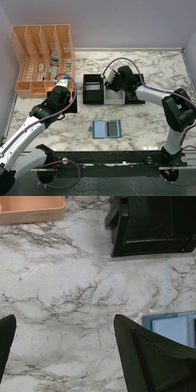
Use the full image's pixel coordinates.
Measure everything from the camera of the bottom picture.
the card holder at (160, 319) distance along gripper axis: 72 mm.
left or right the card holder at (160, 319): Right.
